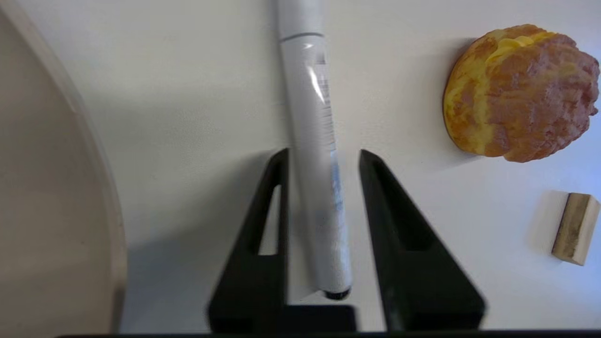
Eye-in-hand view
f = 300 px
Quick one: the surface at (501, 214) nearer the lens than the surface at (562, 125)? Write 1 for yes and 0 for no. 0
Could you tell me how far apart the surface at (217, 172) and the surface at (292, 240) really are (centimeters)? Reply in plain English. That's roughly 4.3 cm.
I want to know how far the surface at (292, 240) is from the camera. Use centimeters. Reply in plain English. Looks like 13.2 cm.
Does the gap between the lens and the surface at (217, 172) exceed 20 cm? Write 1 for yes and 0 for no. 0
